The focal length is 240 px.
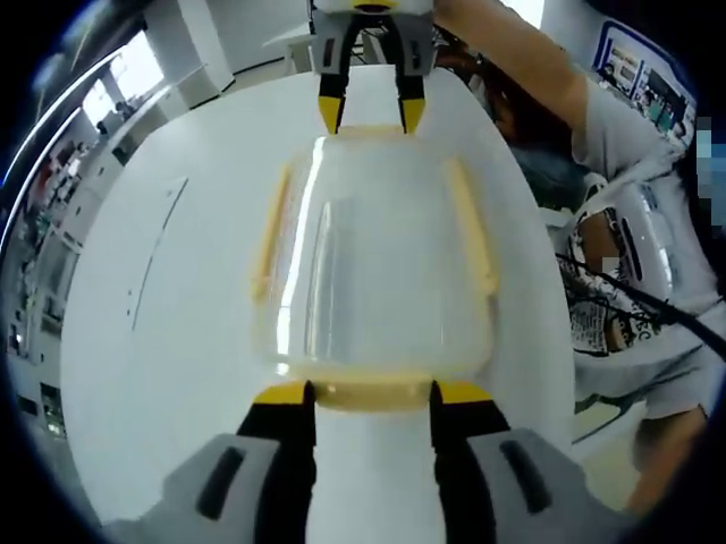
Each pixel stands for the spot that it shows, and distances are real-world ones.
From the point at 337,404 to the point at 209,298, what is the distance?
20.6cm

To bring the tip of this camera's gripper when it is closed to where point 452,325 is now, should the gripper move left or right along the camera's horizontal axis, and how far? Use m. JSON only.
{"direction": "right", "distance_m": 0.064}

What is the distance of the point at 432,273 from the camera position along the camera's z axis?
18.2cm

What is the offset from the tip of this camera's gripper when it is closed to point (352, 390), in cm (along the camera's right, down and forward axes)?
(-0.6, 1.0, -1.4)

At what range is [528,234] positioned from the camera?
0.763ft

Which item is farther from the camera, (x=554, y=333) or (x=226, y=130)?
(x=226, y=130)

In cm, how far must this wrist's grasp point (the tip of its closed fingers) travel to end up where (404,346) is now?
5.0

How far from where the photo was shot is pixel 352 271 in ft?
0.61

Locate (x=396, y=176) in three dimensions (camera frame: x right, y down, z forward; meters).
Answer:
(0.026, -0.090, 0.216)

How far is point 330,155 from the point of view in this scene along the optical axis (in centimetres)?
22.7

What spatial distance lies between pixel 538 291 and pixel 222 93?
4.37 m

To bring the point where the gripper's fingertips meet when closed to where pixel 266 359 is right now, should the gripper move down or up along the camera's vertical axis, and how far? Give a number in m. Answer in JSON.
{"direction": "down", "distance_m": 0.033}

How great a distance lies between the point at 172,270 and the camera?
0.25m

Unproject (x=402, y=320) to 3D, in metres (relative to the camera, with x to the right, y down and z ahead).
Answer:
(0.024, 0.036, 0.172)

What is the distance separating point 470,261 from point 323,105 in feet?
0.61

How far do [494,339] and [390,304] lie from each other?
0.10 m

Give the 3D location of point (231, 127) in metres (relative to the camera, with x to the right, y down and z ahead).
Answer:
(-0.304, -0.318, 0.397)

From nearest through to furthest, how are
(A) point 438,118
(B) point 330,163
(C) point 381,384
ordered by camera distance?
(C) point 381,384
(B) point 330,163
(A) point 438,118

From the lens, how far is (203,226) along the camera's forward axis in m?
0.27

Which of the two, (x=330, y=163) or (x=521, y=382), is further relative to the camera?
(x=330, y=163)

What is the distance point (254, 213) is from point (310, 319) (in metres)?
0.18

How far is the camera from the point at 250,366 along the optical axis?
0.638 feet

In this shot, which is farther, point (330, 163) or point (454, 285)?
point (330, 163)

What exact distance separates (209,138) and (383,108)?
0.39 metres

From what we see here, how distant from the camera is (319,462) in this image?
0.15 m

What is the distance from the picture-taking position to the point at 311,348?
0.543 feet

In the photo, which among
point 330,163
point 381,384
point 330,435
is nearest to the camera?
point 381,384
